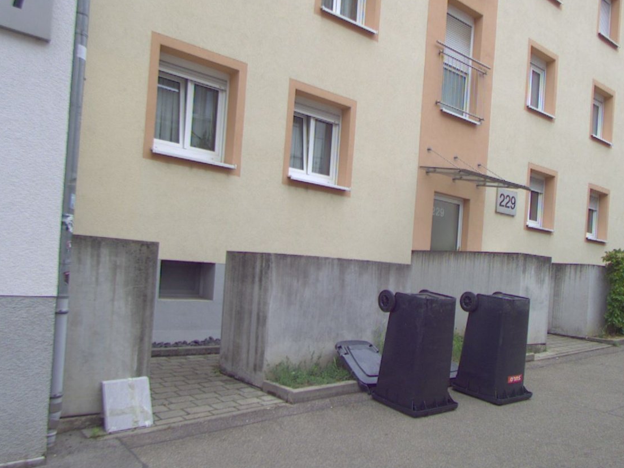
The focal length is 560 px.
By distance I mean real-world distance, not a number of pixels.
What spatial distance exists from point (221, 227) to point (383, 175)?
10.8 feet

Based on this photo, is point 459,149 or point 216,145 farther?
point 459,149

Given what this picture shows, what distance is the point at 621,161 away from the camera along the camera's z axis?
15.5m

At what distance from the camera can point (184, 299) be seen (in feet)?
24.0

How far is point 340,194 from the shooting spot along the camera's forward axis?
9029 millimetres

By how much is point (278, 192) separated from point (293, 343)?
326 cm

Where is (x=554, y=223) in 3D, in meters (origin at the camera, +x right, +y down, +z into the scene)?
(5.81, -0.23, 13.35)

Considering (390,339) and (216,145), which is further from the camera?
(216,145)

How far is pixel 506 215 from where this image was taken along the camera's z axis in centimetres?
1204

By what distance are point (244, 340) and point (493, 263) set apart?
419 cm

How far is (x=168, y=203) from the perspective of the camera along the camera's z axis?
7.20m

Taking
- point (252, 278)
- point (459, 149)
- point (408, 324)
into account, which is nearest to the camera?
point (408, 324)

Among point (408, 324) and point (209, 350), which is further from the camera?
point (209, 350)

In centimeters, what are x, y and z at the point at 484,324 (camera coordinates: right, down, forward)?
(172, 87, 555)

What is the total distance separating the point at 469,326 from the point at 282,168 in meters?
3.81

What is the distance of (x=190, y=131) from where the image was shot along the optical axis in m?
7.73

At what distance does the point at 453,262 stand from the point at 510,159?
14.8 feet

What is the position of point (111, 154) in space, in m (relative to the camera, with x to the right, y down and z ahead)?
(-2.38, -0.90, 6.76)

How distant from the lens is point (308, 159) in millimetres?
8972

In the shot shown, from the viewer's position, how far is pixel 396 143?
32.2 feet

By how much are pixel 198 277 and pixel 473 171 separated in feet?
16.1

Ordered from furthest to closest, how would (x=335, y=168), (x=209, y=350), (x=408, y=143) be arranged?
1. (x=408, y=143)
2. (x=335, y=168)
3. (x=209, y=350)

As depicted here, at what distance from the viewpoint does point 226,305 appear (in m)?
5.89
